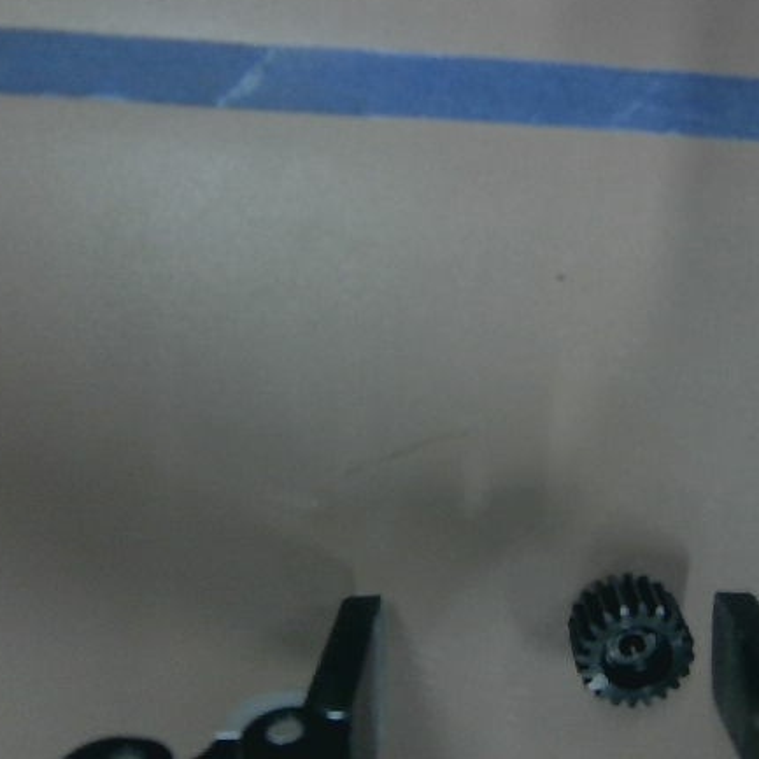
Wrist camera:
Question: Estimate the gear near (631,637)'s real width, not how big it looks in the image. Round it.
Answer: 2 centimetres.

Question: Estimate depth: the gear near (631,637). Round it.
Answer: 15 centimetres.

